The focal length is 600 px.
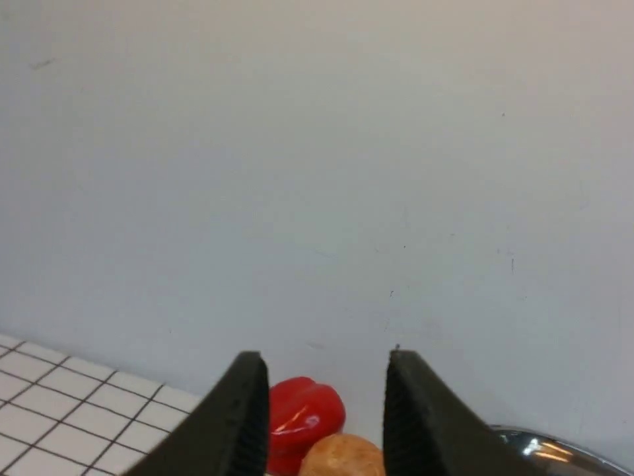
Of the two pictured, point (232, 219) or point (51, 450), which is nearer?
point (51, 450)

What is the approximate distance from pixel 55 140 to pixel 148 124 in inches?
3.26

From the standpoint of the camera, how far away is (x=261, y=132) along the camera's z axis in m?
0.49

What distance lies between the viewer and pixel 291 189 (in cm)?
50.6

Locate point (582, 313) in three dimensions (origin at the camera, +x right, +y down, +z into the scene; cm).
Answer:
(23.2, 6.6, 52.1)

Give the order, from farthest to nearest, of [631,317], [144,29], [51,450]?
[631,317], [144,29], [51,450]

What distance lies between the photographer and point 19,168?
1.698 ft

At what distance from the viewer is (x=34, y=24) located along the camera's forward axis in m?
0.48

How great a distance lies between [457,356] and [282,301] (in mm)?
165

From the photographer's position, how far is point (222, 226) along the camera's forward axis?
0.52m

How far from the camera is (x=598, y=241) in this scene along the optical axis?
19.83 inches

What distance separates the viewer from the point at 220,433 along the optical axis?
83mm

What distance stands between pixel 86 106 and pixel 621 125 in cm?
43.3

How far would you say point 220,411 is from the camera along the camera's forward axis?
3.51 inches

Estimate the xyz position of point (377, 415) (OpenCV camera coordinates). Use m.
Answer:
(0.056, 0.166, 0.556)

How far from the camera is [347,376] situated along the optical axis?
54.9 centimetres

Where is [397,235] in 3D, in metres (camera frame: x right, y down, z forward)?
(0.069, -0.003, 0.510)

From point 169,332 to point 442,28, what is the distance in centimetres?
35.2

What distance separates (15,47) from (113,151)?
11.1cm

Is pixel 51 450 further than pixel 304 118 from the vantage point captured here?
No

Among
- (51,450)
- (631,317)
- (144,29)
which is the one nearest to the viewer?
(51,450)

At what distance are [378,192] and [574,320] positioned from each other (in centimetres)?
20.7
